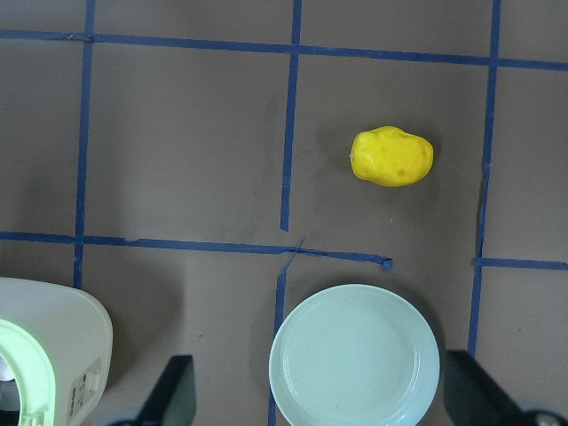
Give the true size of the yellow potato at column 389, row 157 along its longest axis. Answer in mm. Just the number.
88

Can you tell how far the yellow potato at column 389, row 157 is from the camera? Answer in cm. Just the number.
43.6

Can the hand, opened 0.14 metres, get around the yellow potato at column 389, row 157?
Yes

